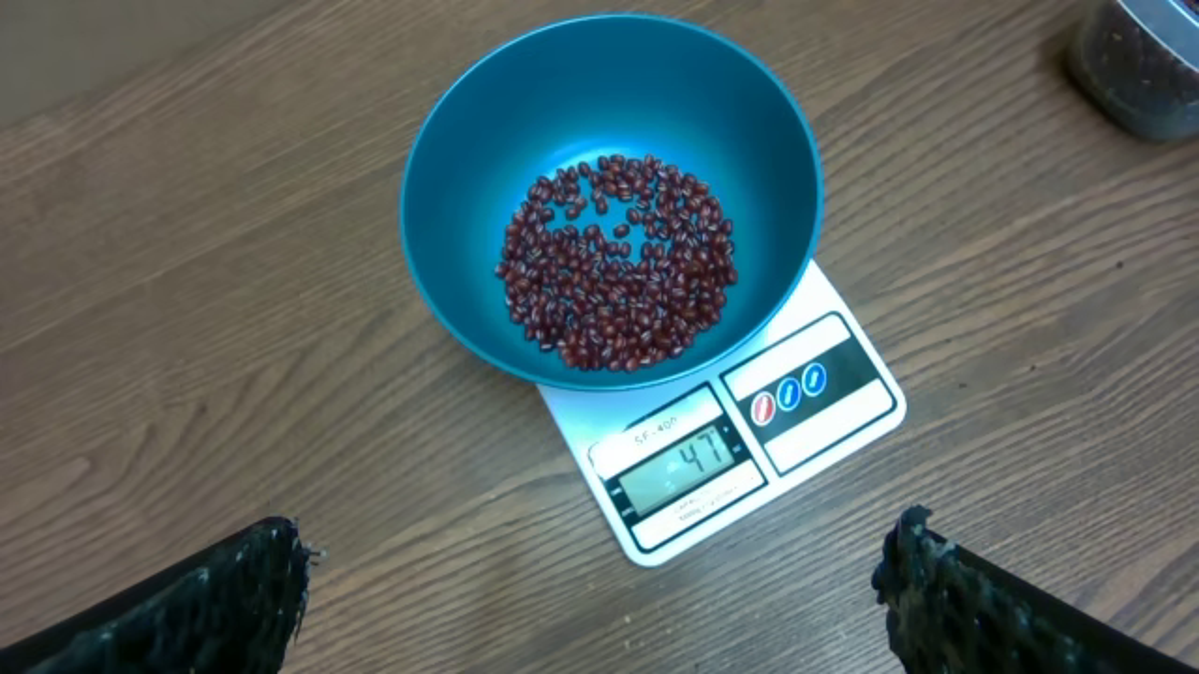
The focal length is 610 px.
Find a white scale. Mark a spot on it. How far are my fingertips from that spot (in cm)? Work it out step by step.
Where the fingertips would meet: pixel (595, 553), depth ~ 9.5 cm
White scale: pixel (694, 448), depth ~ 28.9 cm
Ahead = object depth - fingertip depth = 28.9 - 9.5 = 19.4 cm
Right of the fingertips ~ 4.5 cm
Down from the fingertips ~ 1.8 cm
Distance = sqrt(ahead**2 + right**2 + down**2) = sqrt(19.4**2 + 4.5**2 + 1.8**2) = 20.0 cm
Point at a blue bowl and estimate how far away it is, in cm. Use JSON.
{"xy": [630, 85], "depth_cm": 29.0}
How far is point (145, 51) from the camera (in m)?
0.41
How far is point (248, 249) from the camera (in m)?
0.37
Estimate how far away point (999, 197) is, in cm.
33.2
